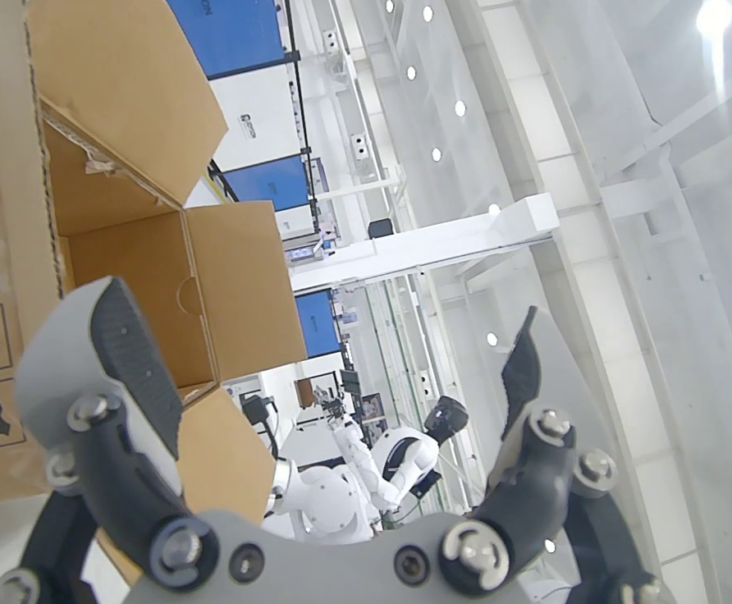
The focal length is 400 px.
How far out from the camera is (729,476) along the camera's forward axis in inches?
168.21

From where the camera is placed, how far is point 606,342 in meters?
4.762

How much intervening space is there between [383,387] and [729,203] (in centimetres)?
534.3

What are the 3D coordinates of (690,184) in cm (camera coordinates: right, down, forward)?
(323.5, -117.3, 399.3)

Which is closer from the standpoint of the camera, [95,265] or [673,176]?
[95,265]

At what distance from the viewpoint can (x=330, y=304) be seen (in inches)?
267.09

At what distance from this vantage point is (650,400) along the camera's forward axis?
15.618 feet

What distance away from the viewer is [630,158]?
172.32 inches

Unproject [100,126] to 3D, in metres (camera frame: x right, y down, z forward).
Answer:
(-0.198, -0.131, 0.266)

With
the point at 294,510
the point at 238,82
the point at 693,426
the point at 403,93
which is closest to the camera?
the point at 294,510

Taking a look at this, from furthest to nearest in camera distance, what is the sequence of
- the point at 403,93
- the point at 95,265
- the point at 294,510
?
the point at 403,93
the point at 294,510
the point at 95,265

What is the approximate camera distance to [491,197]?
18.906 ft

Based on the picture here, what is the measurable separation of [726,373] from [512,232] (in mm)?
2676

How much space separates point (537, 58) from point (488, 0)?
98.8 centimetres

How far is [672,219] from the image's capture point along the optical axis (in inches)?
167.89

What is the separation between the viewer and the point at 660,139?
402.9 centimetres

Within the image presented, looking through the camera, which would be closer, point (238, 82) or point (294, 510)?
point (294, 510)

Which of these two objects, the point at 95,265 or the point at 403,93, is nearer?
the point at 95,265

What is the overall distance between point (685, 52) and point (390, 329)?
17.630 ft

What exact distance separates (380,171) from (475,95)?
2082mm

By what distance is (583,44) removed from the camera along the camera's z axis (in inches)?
171.30

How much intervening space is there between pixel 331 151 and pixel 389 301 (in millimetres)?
2877

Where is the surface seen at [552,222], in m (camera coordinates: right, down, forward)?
(2.264, -0.967, 4.936)
